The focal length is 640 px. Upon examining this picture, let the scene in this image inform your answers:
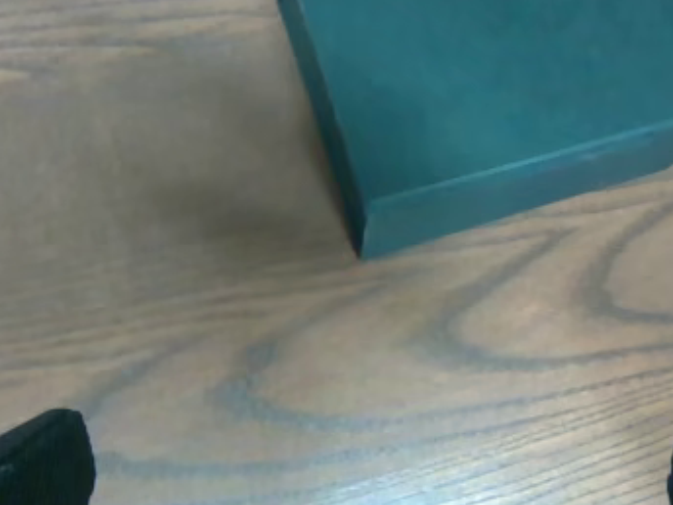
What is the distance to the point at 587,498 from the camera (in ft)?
1.08

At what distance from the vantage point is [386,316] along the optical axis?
354 millimetres

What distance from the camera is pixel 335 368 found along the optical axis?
34.5cm

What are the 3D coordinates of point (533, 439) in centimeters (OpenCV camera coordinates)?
(10.5, 9.9, 33.7)

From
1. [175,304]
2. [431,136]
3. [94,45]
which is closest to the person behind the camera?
[431,136]

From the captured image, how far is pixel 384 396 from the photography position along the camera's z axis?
1.120 ft

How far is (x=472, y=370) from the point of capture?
1.135 ft

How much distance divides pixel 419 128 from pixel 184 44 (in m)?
0.18

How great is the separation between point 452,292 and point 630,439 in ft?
0.41

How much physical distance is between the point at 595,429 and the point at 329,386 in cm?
14.5

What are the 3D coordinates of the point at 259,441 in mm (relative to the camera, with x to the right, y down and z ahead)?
(-39, 97, 334)

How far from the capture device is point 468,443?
1.101 ft

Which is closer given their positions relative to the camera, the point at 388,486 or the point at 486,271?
the point at 388,486

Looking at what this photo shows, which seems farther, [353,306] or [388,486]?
[353,306]

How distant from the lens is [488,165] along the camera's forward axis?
0.953ft

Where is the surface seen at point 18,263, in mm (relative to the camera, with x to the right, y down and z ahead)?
(-173, 5, 358)

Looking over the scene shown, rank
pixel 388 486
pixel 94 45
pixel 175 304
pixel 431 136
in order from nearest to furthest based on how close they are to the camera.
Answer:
1. pixel 431 136
2. pixel 388 486
3. pixel 175 304
4. pixel 94 45

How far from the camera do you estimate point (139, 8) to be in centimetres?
40.4

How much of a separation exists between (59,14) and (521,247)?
32.0 centimetres

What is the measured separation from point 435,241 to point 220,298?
12.5cm

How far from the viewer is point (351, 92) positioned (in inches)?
11.75

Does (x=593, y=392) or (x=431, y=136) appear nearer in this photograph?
(x=431, y=136)

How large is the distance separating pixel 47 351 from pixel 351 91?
0.21 m
